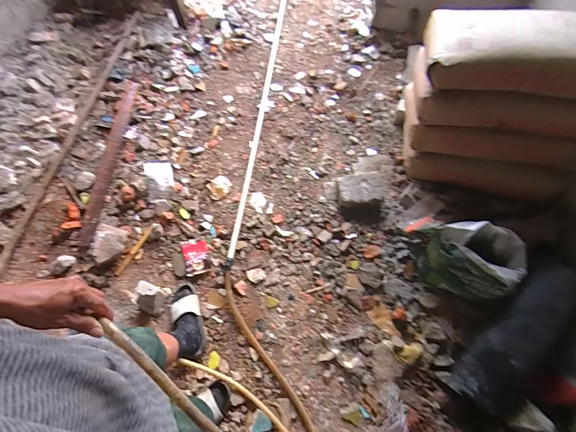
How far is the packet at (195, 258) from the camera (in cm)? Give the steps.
Opposite edges: (192, 239), (199, 274)
Real size ≈ 15.3 cm
Size in pixels = √((199 - 192)² + (274 - 239)²) = 36 px
Focal length ≈ 300 px
Distance from the camera = focal length × real size / size in pixels = 300 × 15.3 / 36 = 127.5 cm
